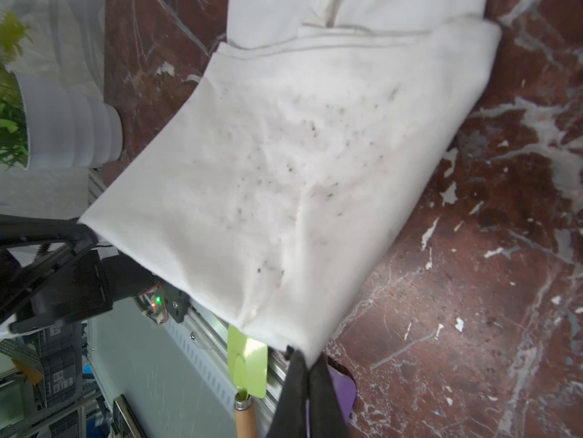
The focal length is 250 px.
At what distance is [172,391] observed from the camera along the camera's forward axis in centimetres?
43.9

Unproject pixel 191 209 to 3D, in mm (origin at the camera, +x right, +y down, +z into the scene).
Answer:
(-71, -6, 180)

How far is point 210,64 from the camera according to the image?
0.796ft

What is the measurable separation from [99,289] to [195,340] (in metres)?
0.139

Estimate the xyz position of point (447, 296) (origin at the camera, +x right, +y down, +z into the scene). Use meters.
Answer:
(0.107, 0.050, 0.163)

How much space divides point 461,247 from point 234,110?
0.203m

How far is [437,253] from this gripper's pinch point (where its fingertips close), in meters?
0.123

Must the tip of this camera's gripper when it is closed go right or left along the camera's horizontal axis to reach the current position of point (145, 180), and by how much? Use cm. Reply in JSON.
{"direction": "left", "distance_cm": 11.1}

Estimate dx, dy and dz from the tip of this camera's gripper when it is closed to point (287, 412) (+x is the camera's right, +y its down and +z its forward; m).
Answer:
(-0.005, -0.004, -0.029)

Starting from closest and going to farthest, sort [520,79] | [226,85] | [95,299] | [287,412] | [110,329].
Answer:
1. [287,412]
2. [520,79]
3. [226,85]
4. [95,299]
5. [110,329]

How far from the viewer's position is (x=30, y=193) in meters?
0.527

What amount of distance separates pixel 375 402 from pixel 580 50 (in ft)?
0.827

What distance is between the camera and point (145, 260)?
0.540 ft

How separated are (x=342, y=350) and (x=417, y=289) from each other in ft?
0.293

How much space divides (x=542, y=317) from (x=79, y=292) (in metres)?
0.437

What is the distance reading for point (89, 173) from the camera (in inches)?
22.70

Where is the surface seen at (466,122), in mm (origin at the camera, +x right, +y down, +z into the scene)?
(108, -55, 146)

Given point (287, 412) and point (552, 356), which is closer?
point (287, 412)

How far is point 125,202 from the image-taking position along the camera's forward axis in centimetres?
17.9

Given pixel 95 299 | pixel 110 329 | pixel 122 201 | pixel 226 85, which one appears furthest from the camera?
pixel 110 329

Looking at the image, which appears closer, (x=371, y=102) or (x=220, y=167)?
(x=371, y=102)

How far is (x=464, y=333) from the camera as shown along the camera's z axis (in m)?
0.159

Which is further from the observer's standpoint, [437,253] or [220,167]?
[220,167]

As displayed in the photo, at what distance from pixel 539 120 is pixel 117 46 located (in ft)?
1.822

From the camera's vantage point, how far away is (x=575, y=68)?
11.7 cm

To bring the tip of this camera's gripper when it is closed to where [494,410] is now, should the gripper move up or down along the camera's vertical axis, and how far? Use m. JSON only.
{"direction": "down", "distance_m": 0.066}

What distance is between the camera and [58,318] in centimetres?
29.7
